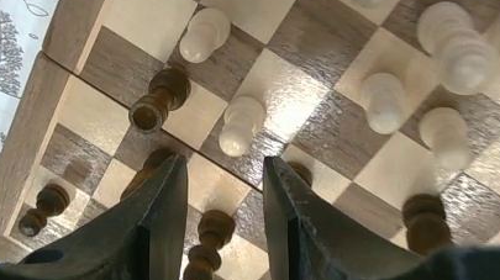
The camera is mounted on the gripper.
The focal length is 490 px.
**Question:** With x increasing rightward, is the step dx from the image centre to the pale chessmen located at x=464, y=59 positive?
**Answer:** Yes.

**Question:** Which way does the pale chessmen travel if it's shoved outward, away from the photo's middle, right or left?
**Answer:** Right.

